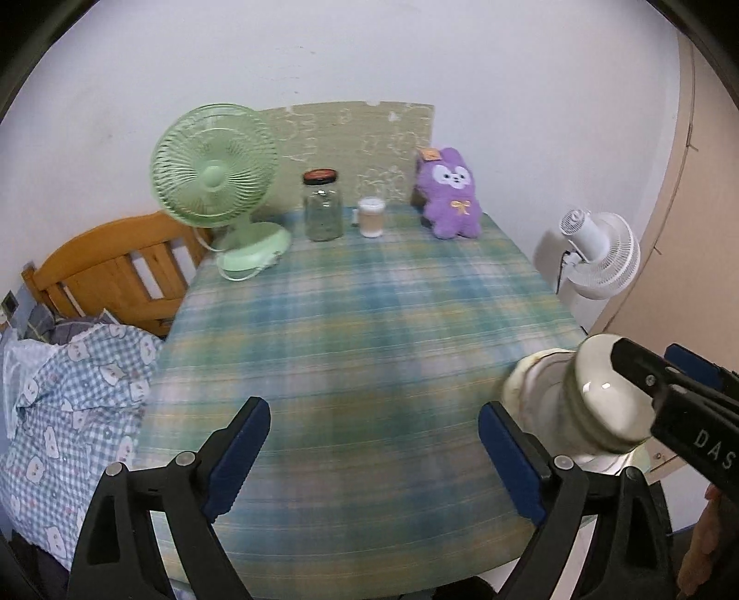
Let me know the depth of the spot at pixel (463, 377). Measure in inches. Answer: About 13.6 inches
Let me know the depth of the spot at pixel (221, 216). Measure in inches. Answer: About 15.4 inches
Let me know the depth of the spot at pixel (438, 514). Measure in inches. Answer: About 9.1 inches
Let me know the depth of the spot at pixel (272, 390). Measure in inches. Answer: About 13.0 inches
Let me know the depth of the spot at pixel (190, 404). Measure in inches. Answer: About 12.1 inches
